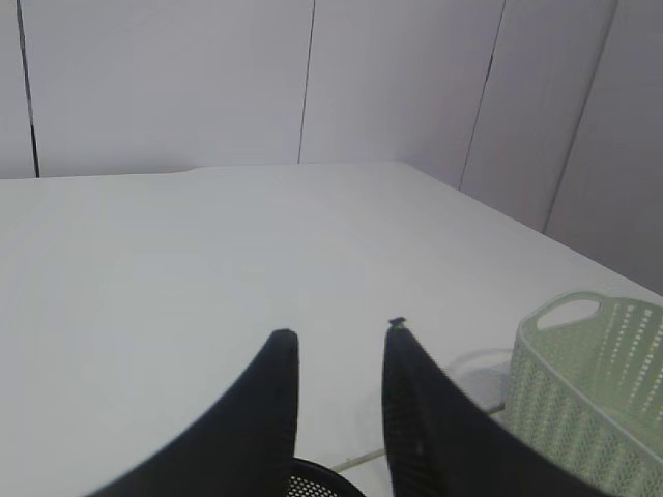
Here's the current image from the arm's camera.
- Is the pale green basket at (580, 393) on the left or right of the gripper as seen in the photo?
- Right.
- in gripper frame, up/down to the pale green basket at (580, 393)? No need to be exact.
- 11 cm down.
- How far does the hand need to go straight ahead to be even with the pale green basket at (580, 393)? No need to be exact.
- Around 13 cm.
